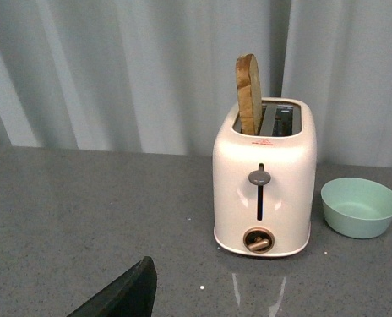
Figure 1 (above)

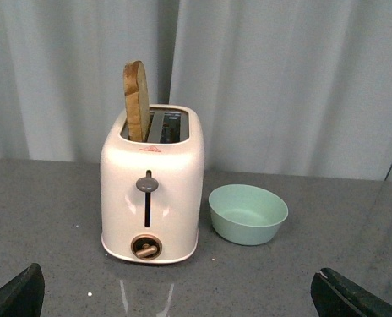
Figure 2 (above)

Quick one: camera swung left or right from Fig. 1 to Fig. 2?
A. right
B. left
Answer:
A
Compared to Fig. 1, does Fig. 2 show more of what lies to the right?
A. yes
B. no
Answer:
A
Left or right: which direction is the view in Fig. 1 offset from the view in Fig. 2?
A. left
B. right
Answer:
A
